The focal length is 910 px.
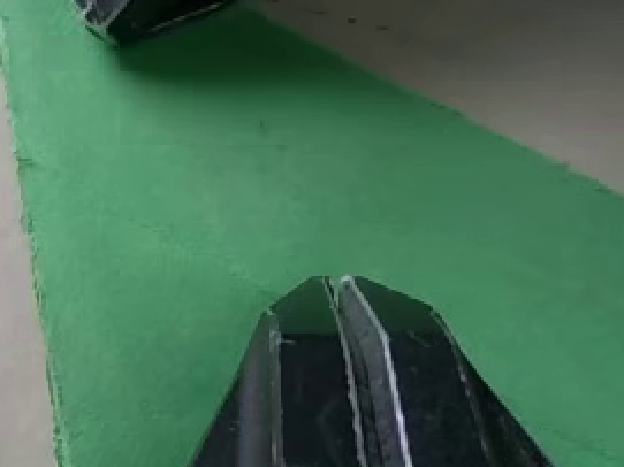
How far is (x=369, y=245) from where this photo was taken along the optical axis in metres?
0.108

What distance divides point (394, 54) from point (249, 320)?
0.046 metres

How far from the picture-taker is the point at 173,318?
9.9cm

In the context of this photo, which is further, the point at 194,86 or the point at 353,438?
the point at 194,86

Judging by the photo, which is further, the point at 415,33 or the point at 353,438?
the point at 415,33

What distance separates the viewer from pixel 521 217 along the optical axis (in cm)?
11.5

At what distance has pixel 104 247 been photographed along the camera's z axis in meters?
0.102

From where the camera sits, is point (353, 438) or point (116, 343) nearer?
point (353, 438)

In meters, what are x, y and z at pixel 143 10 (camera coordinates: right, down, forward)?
(-0.021, -0.027, 0.111)

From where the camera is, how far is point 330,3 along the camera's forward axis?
12.9 centimetres

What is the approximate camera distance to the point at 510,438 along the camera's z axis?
70 mm

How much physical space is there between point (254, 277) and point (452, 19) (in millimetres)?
51

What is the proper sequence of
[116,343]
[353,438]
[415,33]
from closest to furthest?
[353,438]
[116,343]
[415,33]

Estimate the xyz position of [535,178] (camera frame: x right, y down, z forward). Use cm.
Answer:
(2.8, -0.7, 11.8)

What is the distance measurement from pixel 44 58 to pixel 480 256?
6.0 cm

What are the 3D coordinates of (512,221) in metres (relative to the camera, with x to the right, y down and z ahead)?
(0.025, -0.001, 0.114)

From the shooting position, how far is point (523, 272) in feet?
0.362

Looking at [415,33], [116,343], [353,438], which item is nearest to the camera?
[353,438]

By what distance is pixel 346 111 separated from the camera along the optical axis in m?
0.118

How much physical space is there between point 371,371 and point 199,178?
0.142ft

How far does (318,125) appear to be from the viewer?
116mm

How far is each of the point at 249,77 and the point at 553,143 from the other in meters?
0.041

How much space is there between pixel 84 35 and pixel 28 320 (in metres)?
0.040
